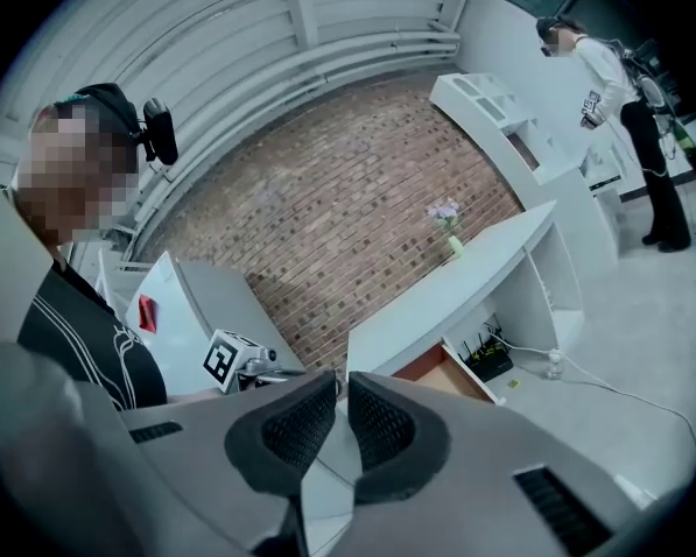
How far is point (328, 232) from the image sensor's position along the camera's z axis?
1.216 m

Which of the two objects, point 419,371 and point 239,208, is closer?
point 419,371

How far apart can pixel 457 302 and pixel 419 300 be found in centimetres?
31.1

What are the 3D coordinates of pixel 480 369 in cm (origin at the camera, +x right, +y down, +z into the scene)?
(91.4, 61.7, 96.7)

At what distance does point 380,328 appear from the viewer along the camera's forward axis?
86.2 centimetres

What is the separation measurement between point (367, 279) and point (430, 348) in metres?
0.683

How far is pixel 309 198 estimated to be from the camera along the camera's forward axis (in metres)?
1.224

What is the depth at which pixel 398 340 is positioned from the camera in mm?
607

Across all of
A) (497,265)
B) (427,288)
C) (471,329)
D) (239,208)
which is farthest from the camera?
(239,208)

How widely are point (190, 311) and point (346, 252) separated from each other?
0.959 m

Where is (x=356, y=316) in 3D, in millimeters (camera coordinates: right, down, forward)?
(57, 262, 1199)

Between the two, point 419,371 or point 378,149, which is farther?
point 378,149

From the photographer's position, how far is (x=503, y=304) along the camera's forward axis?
3.065 ft

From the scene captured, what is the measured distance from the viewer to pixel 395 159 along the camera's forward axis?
124.4 cm

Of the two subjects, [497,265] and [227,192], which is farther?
[227,192]

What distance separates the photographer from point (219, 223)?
3.994ft

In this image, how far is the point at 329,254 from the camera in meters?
1.212

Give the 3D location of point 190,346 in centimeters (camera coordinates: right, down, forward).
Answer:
(-63.1, 27.4, 53.1)

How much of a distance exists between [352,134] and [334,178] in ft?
1.584

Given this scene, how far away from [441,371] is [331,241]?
0.997 m

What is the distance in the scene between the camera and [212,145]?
41.45 inches

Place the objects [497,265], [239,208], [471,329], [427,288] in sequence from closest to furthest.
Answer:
[497,265] < [427,288] < [471,329] < [239,208]

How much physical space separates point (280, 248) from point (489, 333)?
5.389 feet
